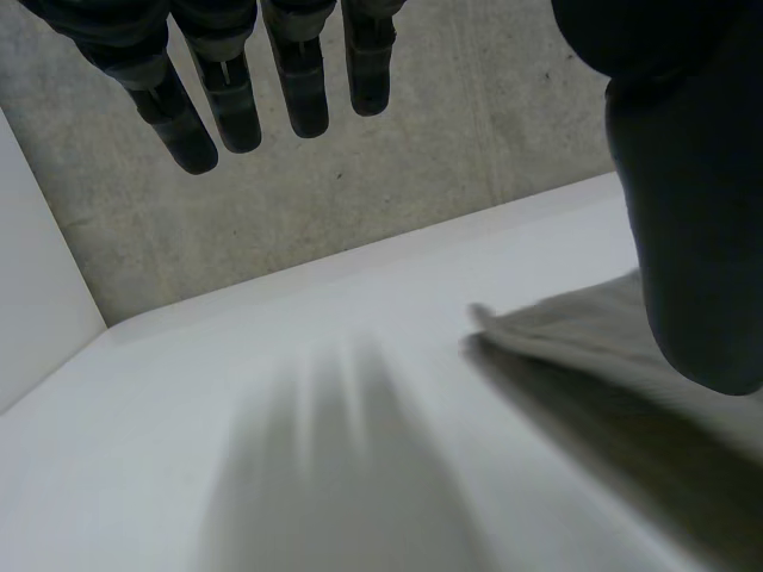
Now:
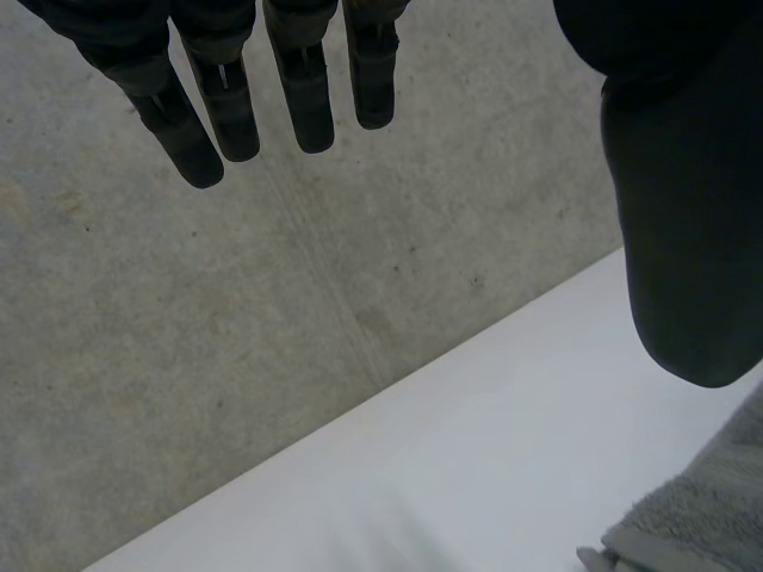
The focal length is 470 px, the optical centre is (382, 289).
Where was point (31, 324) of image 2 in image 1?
[180, 49]
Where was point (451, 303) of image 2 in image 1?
[595, 129]
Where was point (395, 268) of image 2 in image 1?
[545, 74]
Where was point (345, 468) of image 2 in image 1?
[461, 245]
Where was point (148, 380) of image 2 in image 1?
[277, 134]
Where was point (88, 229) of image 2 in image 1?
out of view
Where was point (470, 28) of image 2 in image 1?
out of view
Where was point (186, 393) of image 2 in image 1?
[310, 157]
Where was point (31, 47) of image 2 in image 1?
out of view
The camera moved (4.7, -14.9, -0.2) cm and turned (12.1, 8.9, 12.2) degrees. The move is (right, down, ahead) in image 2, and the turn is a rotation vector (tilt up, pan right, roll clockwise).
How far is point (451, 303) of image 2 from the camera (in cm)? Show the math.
In image 1: (595, 129)
Lens distortion: small
Without the rotation = (595, 129) rotated by (-12.1, -8.9, -12.2) degrees = (480, 209)
Parallax in y = 209 - 303 = -94 px
Pixels from centre = 209 - 289 = -80 px
Depth = (focal length × move down - pixels from centre × move ahead) / parallax = (470 × (-14.9) - (-80) × (-0.2)) / (-94) = (-7003 - 16) / (-94) = -7019 / (-94) = 74.7 cm
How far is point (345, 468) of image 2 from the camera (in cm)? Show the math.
In image 1: (461, 245)
Lens distortion: small
Without the rotation = (461, 245) rotated by (-12.1, -8.9, -12.2) degrees = (387, 336)
Parallax in y = 336 - 468 = -132 px
Pixels from centre = 336 - 289 = 47 px
Depth = (focal length × move down - pixels from centre × move ahead) / parallax = (470 × (-14.9) - 47 × (-0.2)) / (-132) = (-7003 - (-9.4)) / (-132) = -6993.6 / (-132) = 53.0 cm
